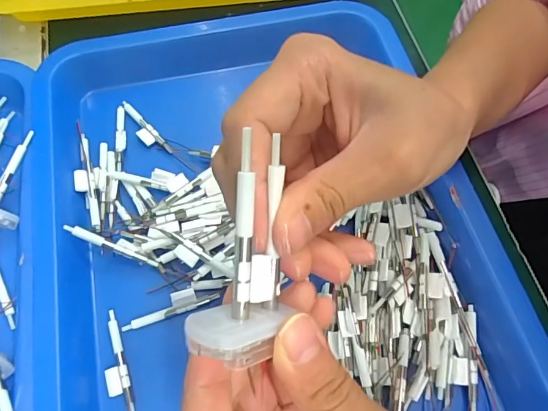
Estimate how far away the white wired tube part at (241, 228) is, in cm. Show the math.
Opposite edges: (248, 128), (240, 320)
Physical size ≈ 5.7 cm
Size in the image = √((248 − 240)² + (320 − 128)²) = 192 px
Focal length ≈ 430 px
Depth = focal length × physical size ÷ size in the image = 430 × 5.7 ÷ 192 = 12.8 cm
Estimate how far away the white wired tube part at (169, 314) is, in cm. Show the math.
Opposite edges: (120, 329), (220, 295)
Physical size ≈ 6.3 cm
Size in the image = √((220 − 120)² + (329 − 295)²) = 106 px
Depth = focal length × physical size ÷ size in the image = 430 × 6.3 ÷ 106 = 25.6 cm
